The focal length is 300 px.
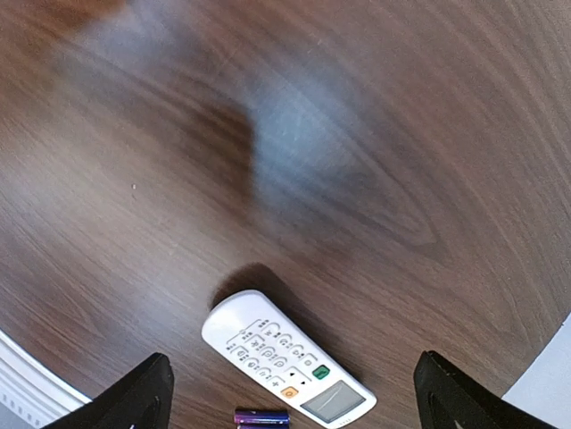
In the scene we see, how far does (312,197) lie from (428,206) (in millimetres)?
77

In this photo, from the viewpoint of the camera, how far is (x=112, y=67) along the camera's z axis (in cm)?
14.0

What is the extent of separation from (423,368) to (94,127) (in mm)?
200

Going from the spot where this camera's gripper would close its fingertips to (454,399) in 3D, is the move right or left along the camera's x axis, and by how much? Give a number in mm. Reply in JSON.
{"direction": "right", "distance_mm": 45}

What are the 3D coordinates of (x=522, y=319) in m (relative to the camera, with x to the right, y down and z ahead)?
(0.228, 0.105, 0.224)

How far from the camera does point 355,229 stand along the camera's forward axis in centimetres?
17.9

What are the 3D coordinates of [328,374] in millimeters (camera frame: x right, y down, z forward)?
(25, 104, 177)

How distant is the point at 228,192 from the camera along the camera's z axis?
0.166 metres

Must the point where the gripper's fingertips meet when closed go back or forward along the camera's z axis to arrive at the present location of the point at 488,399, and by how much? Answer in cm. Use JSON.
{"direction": "back", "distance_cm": 3.6}

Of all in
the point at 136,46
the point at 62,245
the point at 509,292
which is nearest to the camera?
the point at 136,46

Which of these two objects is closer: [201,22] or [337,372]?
[201,22]

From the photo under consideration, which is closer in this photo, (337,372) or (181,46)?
(181,46)

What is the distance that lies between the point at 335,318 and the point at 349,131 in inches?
4.69

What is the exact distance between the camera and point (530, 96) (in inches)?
6.78

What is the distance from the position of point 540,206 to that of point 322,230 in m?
0.195

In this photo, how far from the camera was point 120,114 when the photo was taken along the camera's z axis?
0.485 ft

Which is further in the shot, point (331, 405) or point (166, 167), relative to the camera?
point (331, 405)

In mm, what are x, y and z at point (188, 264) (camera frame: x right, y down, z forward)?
(-60, 31, 173)

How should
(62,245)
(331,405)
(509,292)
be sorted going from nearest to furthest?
(62,245) < (331,405) < (509,292)

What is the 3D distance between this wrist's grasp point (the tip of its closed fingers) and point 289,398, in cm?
11.2

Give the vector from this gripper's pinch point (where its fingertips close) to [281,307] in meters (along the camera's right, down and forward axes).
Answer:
(-0.007, 0.006, 0.094)

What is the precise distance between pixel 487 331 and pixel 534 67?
0.229 metres

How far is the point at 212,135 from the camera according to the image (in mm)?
157

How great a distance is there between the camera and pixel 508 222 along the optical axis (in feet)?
0.637

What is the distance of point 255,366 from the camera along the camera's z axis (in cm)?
16.7

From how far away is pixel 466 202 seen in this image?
185mm

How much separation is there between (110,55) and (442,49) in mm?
204
